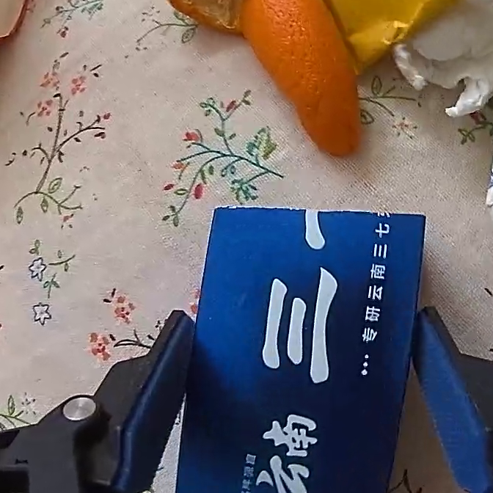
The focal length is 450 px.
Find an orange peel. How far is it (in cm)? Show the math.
Pixel: (298, 46)
Endpoints: (274, 84), (344, 39)
Apparent size = sqrt((344 - 274)^2 + (84 - 39)^2) = 83 px
True size ≈ 3.0 cm
Distance from the camera = focal length * true size / apparent size = 450 * 3.0 / 83 = 16.3 cm
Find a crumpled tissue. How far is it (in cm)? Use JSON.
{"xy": [460, 53], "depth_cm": 14.3}
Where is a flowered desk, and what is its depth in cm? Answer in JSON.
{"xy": [34, 193], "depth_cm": 17.3}
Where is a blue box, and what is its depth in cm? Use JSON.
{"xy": [306, 384], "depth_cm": 10.7}
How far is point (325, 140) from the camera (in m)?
0.16
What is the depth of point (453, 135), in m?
0.16
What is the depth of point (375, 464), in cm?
9.8
